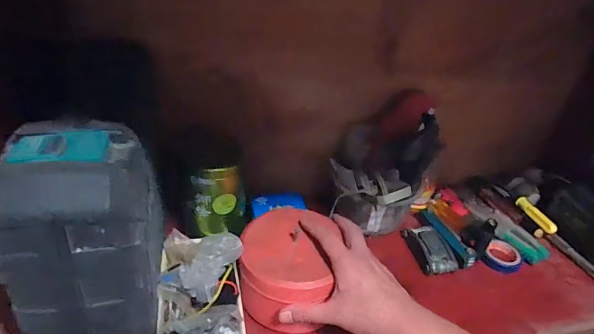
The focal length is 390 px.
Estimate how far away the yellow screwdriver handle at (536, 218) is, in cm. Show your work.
Endpoints: (518, 198), (555, 233)
Real size ≈ 8.1 cm
Size in pixels = √((555 - 518)² + (233 - 198)²) = 51 px
Depth = focal length · real size / size in pixels = 390 · 8.1 / 51 = 61.9 cm
